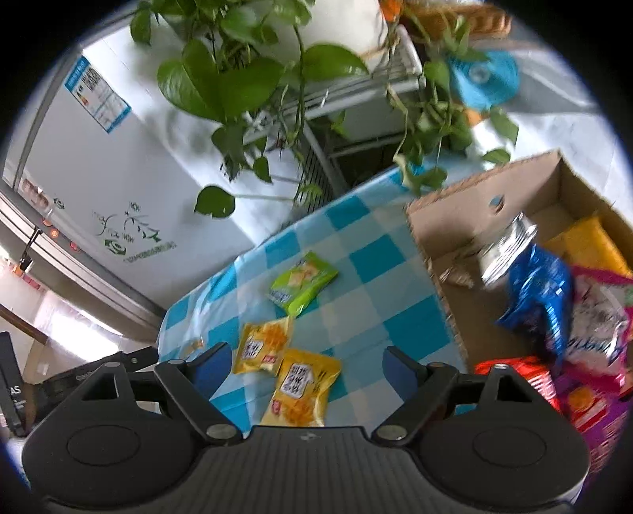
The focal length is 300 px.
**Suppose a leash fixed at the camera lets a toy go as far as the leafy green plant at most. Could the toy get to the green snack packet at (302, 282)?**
no

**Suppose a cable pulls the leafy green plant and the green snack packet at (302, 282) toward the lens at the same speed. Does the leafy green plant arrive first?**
yes

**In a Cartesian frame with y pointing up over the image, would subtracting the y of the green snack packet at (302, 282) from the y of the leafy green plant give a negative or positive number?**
positive

